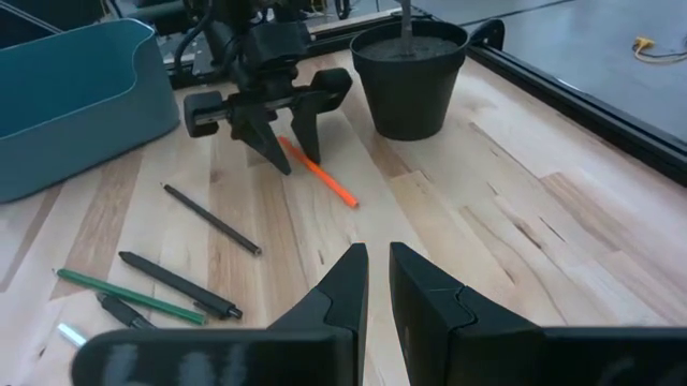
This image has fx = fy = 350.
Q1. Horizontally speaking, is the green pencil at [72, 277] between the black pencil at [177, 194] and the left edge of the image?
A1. yes

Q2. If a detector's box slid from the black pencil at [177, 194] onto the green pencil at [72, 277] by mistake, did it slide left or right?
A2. left

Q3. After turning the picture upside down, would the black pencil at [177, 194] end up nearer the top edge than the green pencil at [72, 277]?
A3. no

